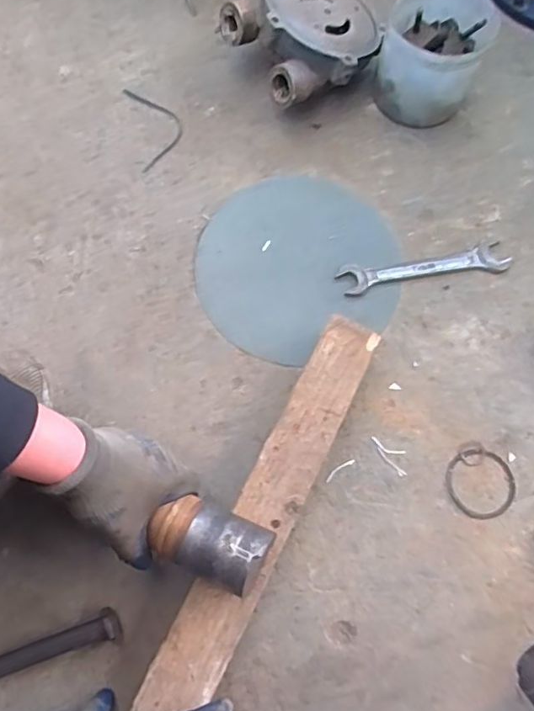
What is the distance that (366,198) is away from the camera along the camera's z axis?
0.728m

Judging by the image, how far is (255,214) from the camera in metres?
0.709

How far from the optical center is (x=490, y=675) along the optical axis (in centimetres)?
55.5

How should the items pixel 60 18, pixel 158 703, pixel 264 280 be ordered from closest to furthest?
pixel 158 703 < pixel 264 280 < pixel 60 18

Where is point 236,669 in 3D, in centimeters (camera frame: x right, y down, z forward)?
(-3.1, 31.6, 54.5)

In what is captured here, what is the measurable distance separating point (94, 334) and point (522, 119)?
2.119ft

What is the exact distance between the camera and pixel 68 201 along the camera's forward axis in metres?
0.703

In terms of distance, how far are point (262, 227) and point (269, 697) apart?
52.7 centimetres

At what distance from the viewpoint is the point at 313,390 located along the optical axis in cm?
59.2

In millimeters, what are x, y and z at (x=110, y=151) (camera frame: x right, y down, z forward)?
(-206, -268, 728)

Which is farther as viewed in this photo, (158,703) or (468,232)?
(468,232)

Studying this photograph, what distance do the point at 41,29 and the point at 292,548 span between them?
77.5 centimetres

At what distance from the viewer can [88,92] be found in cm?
75.9

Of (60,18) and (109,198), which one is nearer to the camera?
(109,198)

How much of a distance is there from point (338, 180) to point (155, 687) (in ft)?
2.026

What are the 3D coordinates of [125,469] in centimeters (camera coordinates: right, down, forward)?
(-12.0, 9.6, 46.0)

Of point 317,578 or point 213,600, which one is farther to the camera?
point 317,578

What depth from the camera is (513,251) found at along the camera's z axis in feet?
2.352

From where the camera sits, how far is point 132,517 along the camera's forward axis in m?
0.464

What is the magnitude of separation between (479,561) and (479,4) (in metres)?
0.661

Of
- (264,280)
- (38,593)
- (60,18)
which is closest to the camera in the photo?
(38,593)

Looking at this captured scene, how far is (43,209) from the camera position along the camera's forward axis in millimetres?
692

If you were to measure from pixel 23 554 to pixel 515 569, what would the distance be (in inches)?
20.59
